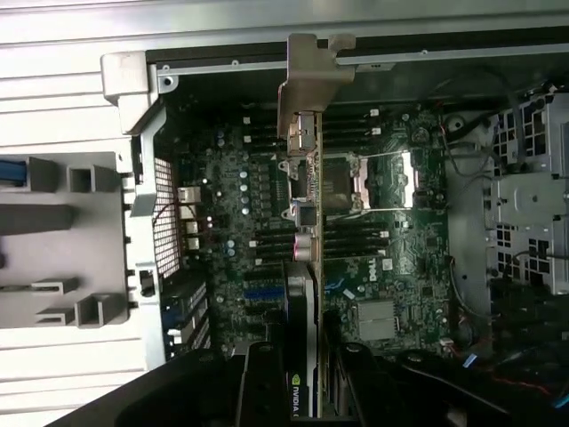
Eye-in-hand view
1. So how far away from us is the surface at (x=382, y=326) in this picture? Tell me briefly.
It's roughly 407 millimetres from the lens.
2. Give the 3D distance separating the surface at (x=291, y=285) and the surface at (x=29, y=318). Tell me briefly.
It comes to 421 millimetres.
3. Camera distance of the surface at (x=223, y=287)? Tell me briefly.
I'd say 407 millimetres.
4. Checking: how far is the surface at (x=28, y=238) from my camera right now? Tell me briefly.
That's 413 millimetres.
